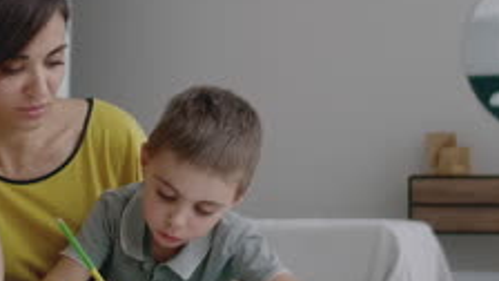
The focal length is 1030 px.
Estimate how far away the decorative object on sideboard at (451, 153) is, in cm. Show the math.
Edge pixels: (425, 153), (470, 153)
Actual span ≈ 26.4 cm
Span in the image = 470 − 425 = 45 px
Depth = focal length × actual span / span in the image = 1030 × 26.4 / 45 = 604.3 cm
